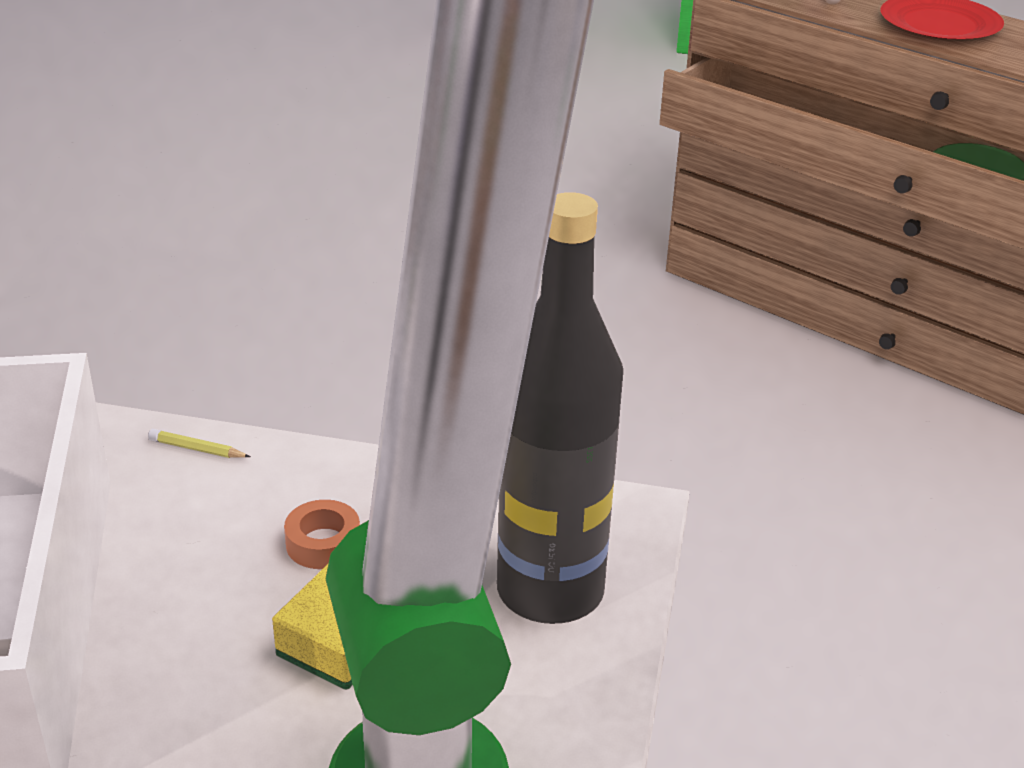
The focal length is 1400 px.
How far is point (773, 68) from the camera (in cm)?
225.5
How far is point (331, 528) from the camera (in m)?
1.026
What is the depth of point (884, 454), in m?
2.176
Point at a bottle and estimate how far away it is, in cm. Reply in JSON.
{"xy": [562, 438], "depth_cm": 86.1}
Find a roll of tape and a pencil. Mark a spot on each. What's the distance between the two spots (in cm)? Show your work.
Roll of tape: at (313, 521), depth ≈ 101.9 cm
Pencil: at (194, 444), depth ≈ 109.1 cm
Gap in the image plane ≈ 11.6 cm
Depth gap = 109.1 − 101.9 = 7.2 cm
Total distance = √(gap in the image plane² + depth gap²) = √(11.6² + 7.2²) = 13.7 cm
